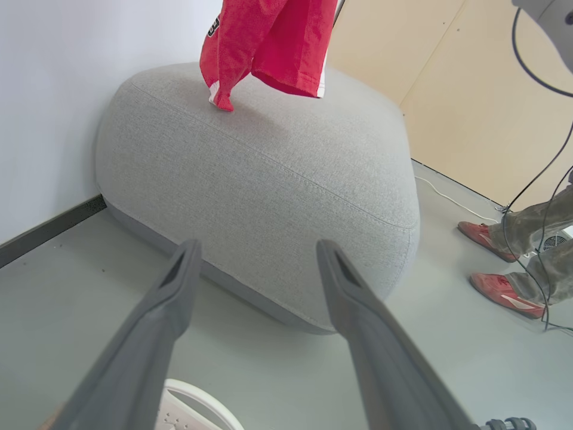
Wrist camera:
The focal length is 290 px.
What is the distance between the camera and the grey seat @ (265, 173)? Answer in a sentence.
The z-distance from the camera to the grey seat @ (265, 173) is 16.5 in.

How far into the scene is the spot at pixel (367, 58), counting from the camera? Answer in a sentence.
The spot at pixel (367, 58) has a depth from the camera of 69.9 in.

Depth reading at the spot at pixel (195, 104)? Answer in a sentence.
The camera is separated from the spot at pixel (195, 104) by 17.0 in.

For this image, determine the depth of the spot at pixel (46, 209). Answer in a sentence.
From the lens, the spot at pixel (46, 209) is about 19.9 in away.

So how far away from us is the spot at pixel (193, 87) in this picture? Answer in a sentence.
The photo places the spot at pixel (193, 87) at a depth of 17.8 in.

